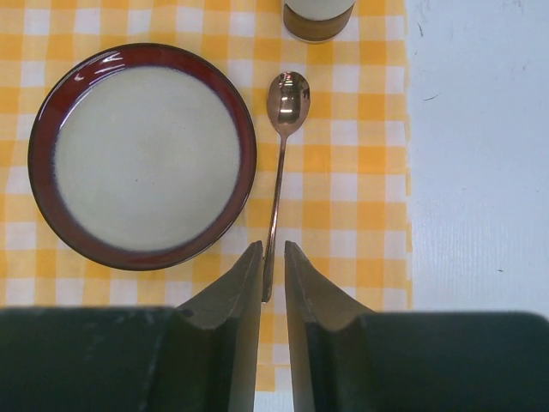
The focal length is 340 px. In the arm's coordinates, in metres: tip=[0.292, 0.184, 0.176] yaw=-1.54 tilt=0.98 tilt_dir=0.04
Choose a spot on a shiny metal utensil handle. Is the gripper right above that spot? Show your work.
Shiny metal utensil handle: at (269, 252)
Going straight down, the gripper lands at: (276, 245)
Offset right in the image ≈ -0.006 m
Offset up in the image ≈ -0.007 m
Image right, in the arm's axes = (cos(yaw), sin(yaw)) = (cos(-1.54), sin(-1.54)) = (0.031, -1.000)
Image up, in the arm's axes = (-sin(yaw), cos(yaw)) = (1.000, 0.031)
Move = offset right × image right + offset up × image up = -0.006 × (0.031, -1.000) + (-0.007) × (1.000, 0.031) = (-0.007, 0.006) m
New position = tip + move = (0.292, 0.184) + (-0.007, 0.006) = (0.285, 0.190) m
Distance to move = √((-0.007)² + 0.006²) = 0.009 m
Lined up (within 0.02 m)? 0.009 < 0.02, so yes
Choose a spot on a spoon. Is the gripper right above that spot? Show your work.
Spoon: at (288, 99)
Going straight down, the gripper lands at: (276, 245)
Offset right in the image ≈ 0.011 m
Offset up in the image ≈ 0.128 m
Image right, in the arm's axes = (cos(yaw), sin(yaw)) = (cos(-1.54), sin(-1.54)) = (0.031, -1.000)
Image up, in the arm's axes = (-sin(yaw), cos(yaw)) = (1.000, 0.031)
Move = offset right × image right + offset up × image up = 0.011 × (0.031, -1.000) + 0.128 × (1.000, 0.031) = (0.128, -0.007) m
New position = tip + move = (0.292, 0.184) + (0.128, -0.007) = (0.420, 0.177) m
Distance to move = √(0.128² + (-0.007)²) = 0.128 m
Lined up (within 0.02 m)? 0.128 ≥ 0.02, so no
